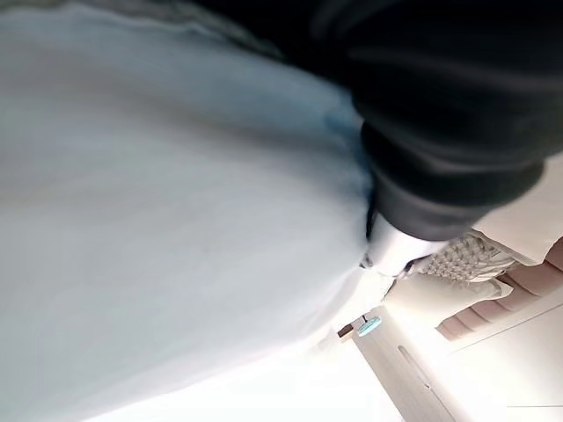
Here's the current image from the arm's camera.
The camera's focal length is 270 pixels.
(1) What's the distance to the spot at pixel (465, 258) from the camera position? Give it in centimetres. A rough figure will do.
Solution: 92
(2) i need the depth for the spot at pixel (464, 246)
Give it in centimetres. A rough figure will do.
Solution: 90
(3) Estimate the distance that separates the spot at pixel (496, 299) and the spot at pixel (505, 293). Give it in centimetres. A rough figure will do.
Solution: 7
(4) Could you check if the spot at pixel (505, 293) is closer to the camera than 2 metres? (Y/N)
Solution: Y
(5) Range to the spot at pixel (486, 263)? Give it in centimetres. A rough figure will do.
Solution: 92
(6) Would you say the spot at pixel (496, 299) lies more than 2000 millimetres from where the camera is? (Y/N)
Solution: N
